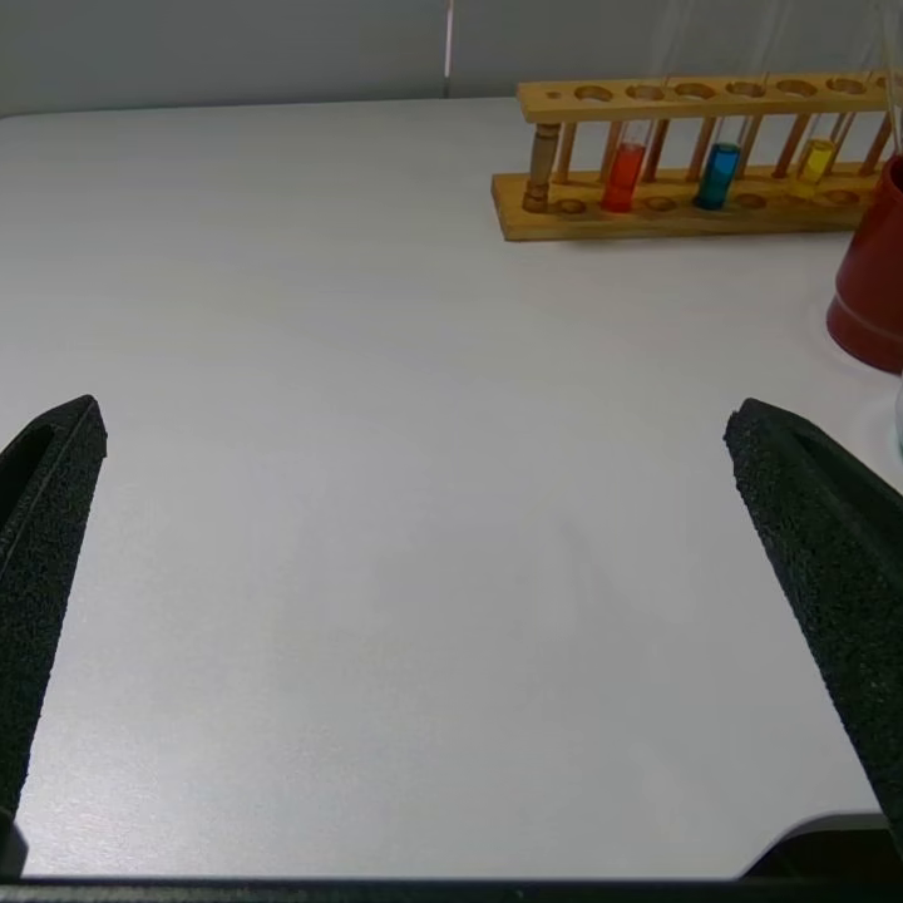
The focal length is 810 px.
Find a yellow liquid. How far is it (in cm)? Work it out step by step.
Pixel: (818, 148)
Edges: (802, 196), (824, 139)
Span in pixels = sqrt((824 - 802)^2 + (196 - 139)^2) = 61 px
Real span ≈ 4.2 cm
Distance = focal length * real span / span in pixels = 810 * 4.2 / 61 = 55.8 cm
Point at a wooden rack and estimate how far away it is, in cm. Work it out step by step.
Pixel: (544, 198)
Edges: (689, 79), (694, 234)
Span in pixels = sqrt((694 - 689)^2 + (234 - 79)^2) = 155 px
Real span ≈ 10.0 cm
Distance = focal length * real span / span in pixels = 810 * 10.0 / 155 = 52.3 cm
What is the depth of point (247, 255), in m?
0.535
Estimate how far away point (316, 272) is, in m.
0.517
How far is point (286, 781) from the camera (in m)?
0.273
